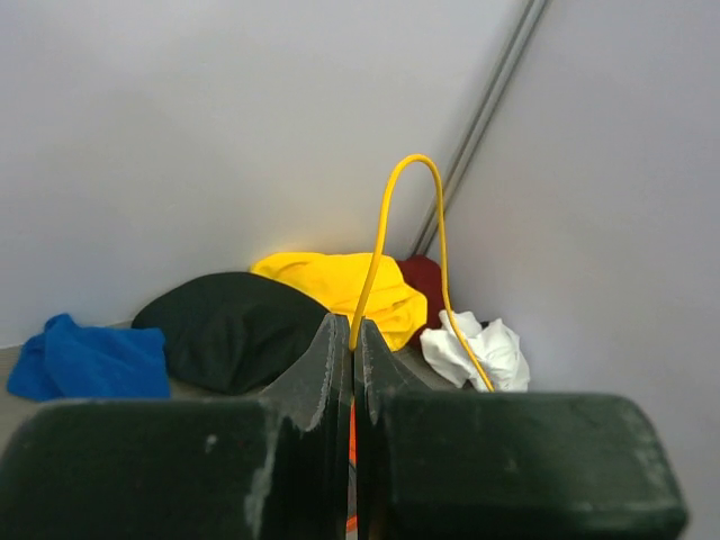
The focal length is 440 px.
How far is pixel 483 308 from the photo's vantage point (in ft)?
2.862

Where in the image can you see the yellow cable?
(383, 226)

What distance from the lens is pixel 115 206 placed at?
1.809 feet

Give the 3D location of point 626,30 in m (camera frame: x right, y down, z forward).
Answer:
(0.354, -0.322, 0.582)

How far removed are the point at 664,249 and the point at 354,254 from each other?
1.560ft

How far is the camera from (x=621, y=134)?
0.609 m

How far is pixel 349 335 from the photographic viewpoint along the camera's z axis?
0.120m

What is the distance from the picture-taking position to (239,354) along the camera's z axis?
622 mm

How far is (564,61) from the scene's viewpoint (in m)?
0.655

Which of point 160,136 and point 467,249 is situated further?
point 467,249

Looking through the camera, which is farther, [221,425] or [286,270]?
[286,270]

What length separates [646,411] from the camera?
647 millimetres

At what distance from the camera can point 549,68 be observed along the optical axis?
0.674m

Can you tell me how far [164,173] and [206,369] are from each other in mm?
265

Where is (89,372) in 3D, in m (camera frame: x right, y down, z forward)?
(-0.347, 0.128, 0.558)

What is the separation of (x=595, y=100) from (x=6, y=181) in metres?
0.751

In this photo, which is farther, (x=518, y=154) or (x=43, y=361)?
(x=518, y=154)

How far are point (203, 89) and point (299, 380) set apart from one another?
513 millimetres
